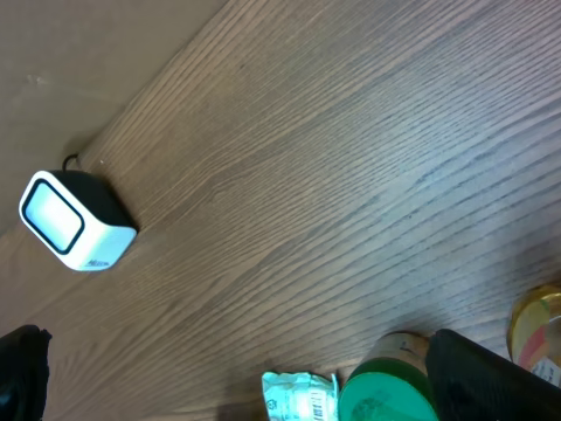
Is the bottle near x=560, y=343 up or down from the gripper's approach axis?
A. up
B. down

B.

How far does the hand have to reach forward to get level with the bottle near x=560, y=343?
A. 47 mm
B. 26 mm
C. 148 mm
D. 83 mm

D.

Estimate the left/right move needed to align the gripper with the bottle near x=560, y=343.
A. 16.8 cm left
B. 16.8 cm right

B.

